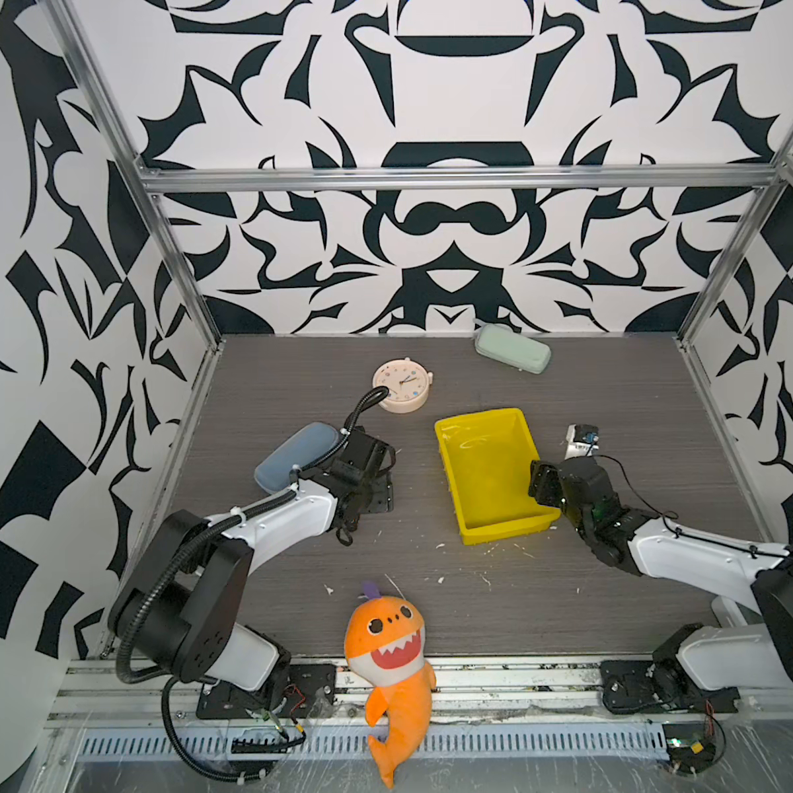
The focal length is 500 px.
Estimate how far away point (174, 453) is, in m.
1.089
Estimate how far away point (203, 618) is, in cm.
44.3
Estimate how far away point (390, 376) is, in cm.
111.6
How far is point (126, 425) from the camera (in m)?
0.943
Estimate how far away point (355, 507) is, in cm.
70.1
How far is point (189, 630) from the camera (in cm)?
43.4
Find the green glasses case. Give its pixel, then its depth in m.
(529, 355), 1.168 m
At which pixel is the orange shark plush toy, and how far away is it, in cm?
(384, 638), 72.1 cm
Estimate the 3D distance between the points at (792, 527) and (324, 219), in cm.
108.6
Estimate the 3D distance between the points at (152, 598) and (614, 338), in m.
1.134
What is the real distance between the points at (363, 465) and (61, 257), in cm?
56.4
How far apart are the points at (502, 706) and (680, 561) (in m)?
0.369
